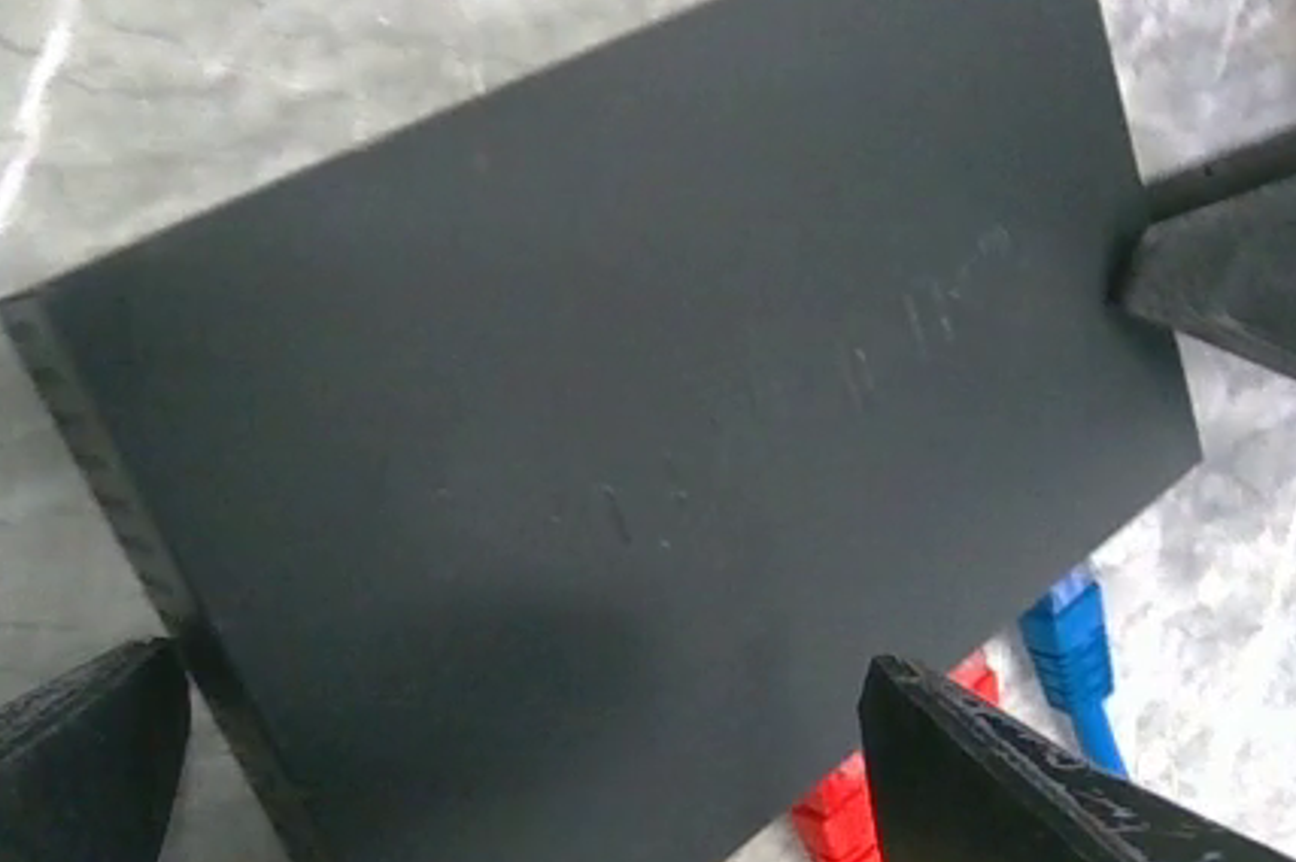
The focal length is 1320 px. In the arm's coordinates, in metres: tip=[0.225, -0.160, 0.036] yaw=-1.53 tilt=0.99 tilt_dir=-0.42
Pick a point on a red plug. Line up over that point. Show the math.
Red plug: pixel (836, 845)
Where the gripper would land: (515, 674)
Gap right in the picture ≈ 0.070 m
Gap up in the picture ≈ -0.035 m
Picture right, in the arm's axes = (cos(yaw), sin(yaw)) = (cos(-1.53), sin(-1.53)) = (0.041, -0.999)
Picture up, in the arm's axes = (-sin(yaw), cos(yaw)) = (0.999, 0.041)
Move = gap right · picture right + gap up · picture up = 0.070 · (0.041, -0.999) + (-0.035) · (0.999, 0.041) = (-0.032, -0.071) m
Target = tip + move = (0.225, -0.160) + (-0.032, -0.071) = (0.193, -0.231) m
Length of the move = √((-0.032)² + (-0.071)²) = 0.078 m
Lined up before moving (within 0.02 m)? 0.078 ≥ 0.02, so no
